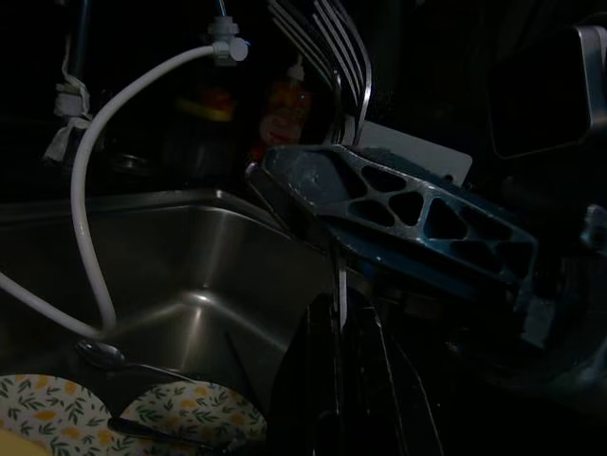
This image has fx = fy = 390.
If I'm looking through this camera, how far away is point (79,347)? No need to be exact.
476mm
If I'm looking through this camera, how far away is the spoon seen at (118,356)? No need to be exact.
491mm
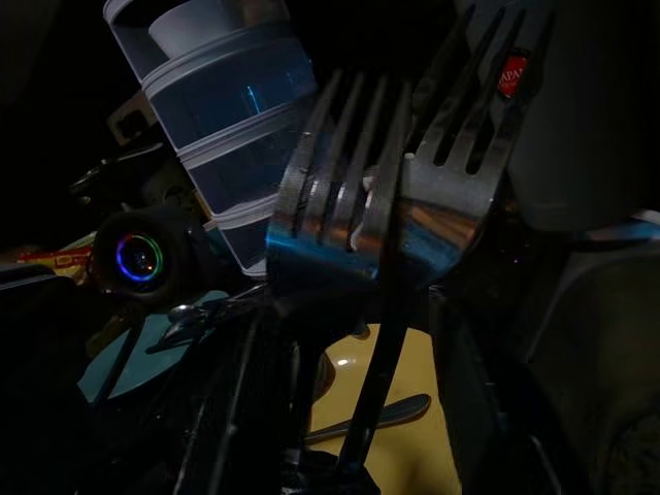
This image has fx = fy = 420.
If I'm looking through this camera, how far away is the forks seen at (383,196)? No need to be exact.
94mm
If I'm looking through this camera, how far away is point (490,265)? No need to be exact.
393mm
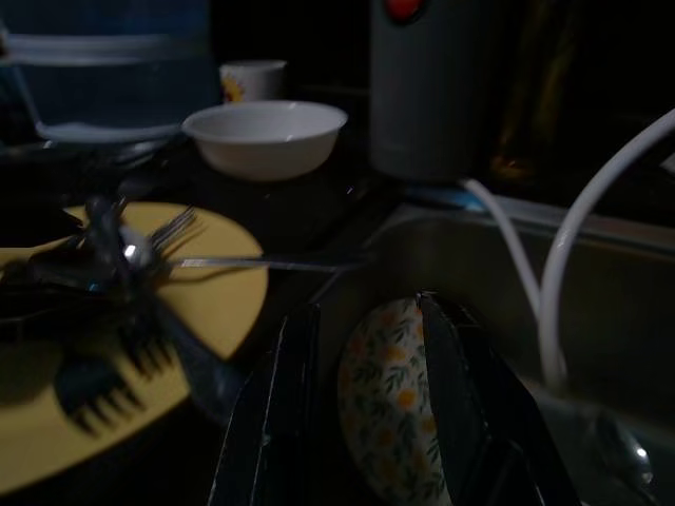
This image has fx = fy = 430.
If I'm looking through this camera, how far away is the floral plate seen at (392,405)? No need to be exact.
359mm
If I'm looking through this camera, how far away is point (393,405)? No need to be exact.
359mm
